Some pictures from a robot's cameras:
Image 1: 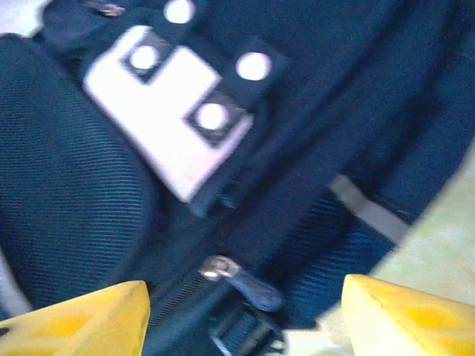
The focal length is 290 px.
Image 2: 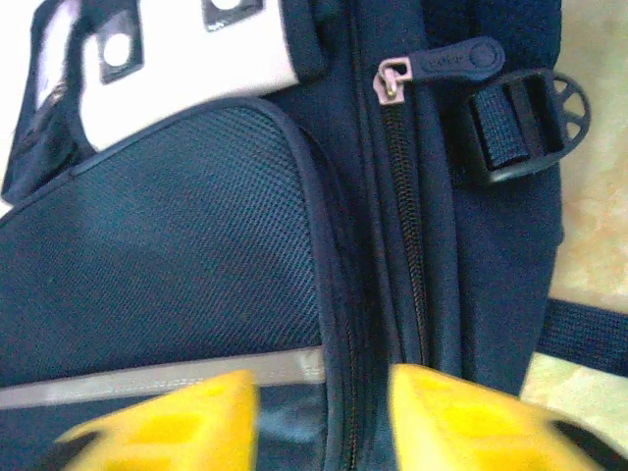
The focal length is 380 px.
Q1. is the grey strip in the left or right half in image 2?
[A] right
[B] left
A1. B

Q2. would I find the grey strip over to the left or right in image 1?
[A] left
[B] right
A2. B

